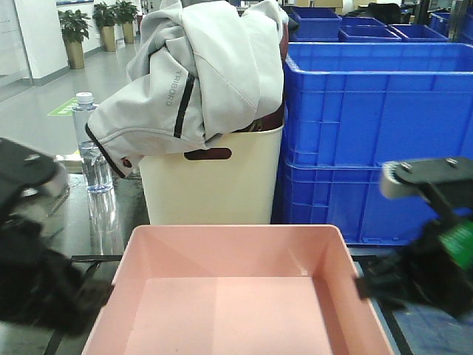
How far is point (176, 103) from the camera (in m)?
0.467
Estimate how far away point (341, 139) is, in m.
0.599
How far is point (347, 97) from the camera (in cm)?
57.2
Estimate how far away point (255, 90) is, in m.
0.490
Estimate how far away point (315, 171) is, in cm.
61.4
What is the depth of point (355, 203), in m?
0.656
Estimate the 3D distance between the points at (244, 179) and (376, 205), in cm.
24.9
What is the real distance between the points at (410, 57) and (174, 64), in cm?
60.6
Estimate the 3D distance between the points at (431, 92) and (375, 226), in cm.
25.6
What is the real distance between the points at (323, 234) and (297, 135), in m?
0.167
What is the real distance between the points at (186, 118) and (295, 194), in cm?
27.1
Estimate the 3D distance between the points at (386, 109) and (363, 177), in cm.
12.1
